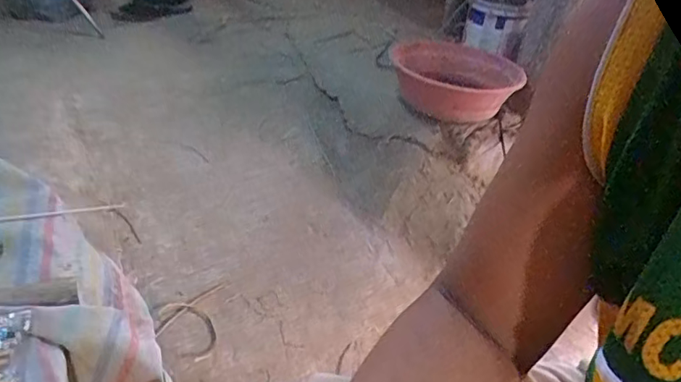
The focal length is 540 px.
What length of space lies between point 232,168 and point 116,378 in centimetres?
83.3

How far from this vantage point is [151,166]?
1.183 m

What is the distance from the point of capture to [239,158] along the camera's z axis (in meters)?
1.265

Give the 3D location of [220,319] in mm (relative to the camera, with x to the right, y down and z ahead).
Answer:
(-220, 236, 992)

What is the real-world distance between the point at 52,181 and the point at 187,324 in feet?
1.217

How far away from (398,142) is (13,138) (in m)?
0.782

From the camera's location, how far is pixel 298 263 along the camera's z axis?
1130 millimetres

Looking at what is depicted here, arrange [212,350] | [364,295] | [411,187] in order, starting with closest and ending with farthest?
[212,350], [364,295], [411,187]

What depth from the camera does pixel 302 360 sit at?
3.306 ft

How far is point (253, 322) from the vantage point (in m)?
1.010

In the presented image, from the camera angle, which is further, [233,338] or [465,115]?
[465,115]

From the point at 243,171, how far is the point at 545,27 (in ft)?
2.562

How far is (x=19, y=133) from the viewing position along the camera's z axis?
0.922m

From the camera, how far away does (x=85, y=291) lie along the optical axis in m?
0.470

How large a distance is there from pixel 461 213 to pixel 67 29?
90.1cm

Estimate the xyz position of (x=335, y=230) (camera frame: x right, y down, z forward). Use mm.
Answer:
(-11, 89, 1213)

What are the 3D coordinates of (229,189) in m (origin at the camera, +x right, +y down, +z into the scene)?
(-0.246, -0.004, 1.195)

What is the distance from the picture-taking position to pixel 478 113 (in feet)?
4.077

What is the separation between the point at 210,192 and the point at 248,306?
0.925 feet

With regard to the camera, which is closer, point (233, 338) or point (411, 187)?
point (233, 338)

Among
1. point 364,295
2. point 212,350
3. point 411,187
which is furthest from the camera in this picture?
point 411,187

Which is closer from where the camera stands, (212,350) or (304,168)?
(212,350)

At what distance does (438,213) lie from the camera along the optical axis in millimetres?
1233
